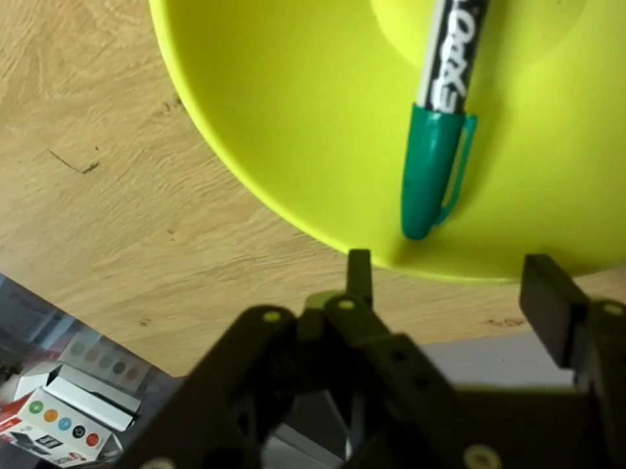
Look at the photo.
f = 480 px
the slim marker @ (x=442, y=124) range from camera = 165mm
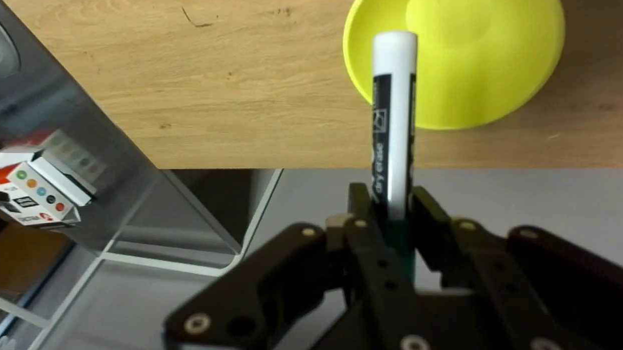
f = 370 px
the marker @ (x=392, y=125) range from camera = 144mm
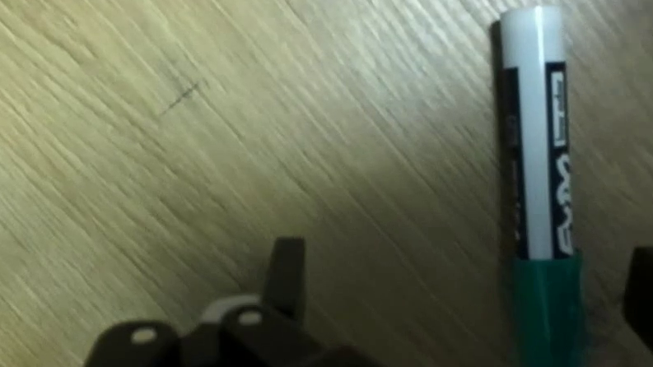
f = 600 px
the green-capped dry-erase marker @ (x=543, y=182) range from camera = 188mm
